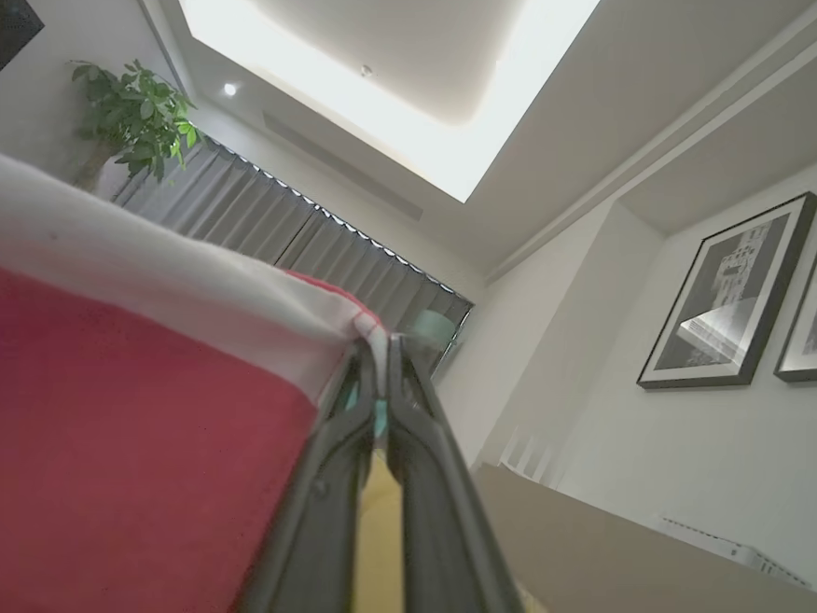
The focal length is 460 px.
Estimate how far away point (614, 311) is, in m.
1.875
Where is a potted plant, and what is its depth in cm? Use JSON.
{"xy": [138, 126], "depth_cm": 287.7}
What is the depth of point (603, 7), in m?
1.577
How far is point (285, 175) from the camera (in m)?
3.831
